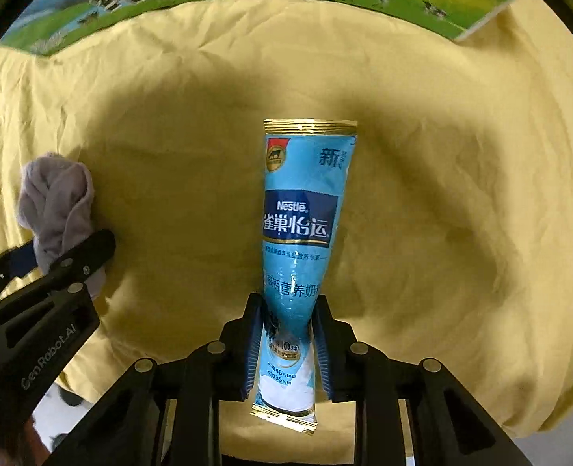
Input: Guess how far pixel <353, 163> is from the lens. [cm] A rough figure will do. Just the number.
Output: 11
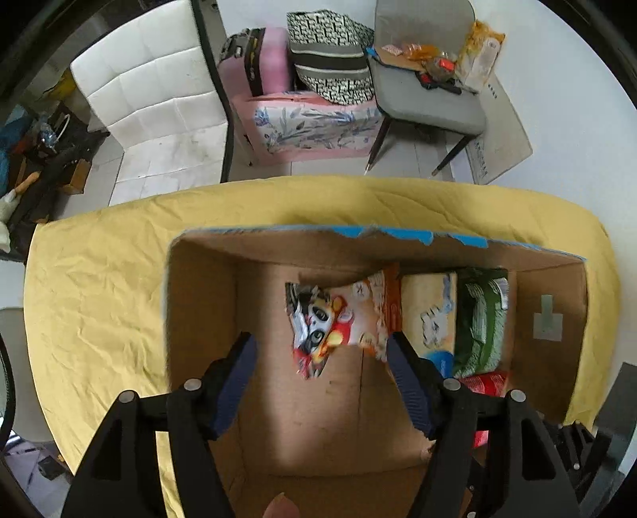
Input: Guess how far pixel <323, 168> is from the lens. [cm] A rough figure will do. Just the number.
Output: 100
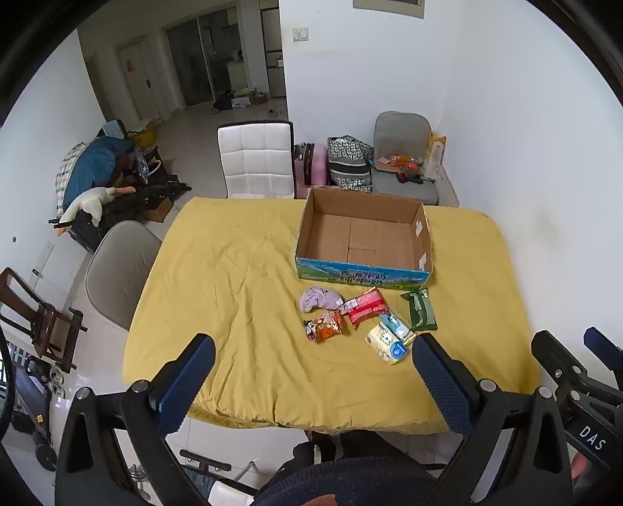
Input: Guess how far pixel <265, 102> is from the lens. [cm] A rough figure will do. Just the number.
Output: 331
